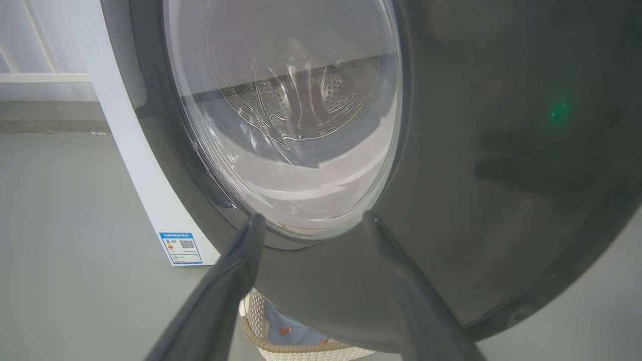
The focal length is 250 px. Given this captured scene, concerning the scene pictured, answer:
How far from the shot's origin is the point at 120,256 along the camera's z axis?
0.58 m

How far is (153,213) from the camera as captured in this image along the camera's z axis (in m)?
0.46

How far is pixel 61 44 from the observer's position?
0.89m

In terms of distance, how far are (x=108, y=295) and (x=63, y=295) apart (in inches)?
3.64

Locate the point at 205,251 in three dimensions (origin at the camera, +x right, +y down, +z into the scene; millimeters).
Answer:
(-249, 162, 533)

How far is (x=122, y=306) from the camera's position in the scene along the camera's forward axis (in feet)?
1.60

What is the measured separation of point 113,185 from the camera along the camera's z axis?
79.9 centimetres

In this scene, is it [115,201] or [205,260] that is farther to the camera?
[115,201]

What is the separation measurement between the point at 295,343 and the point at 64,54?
53.13 inches

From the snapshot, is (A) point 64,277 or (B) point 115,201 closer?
(A) point 64,277

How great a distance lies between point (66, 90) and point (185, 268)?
111.1 cm

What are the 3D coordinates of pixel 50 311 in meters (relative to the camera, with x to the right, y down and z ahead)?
(-0.541, 0.268, 0.459)

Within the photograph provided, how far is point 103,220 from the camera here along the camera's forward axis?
668mm

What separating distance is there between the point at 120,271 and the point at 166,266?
0.329ft

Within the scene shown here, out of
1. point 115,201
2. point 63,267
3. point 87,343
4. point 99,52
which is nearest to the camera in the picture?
point 99,52

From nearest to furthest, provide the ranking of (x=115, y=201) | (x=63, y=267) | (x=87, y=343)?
(x=87, y=343) → (x=63, y=267) → (x=115, y=201)

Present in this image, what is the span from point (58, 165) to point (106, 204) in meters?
0.37

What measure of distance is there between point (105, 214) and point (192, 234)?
1.317ft

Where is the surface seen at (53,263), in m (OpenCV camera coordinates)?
(-0.627, 0.202, 0.546)

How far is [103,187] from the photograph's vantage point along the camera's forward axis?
0.78 meters

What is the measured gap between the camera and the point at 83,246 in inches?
23.32

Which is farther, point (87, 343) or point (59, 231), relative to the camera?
point (59, 231)

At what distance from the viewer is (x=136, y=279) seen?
538mm
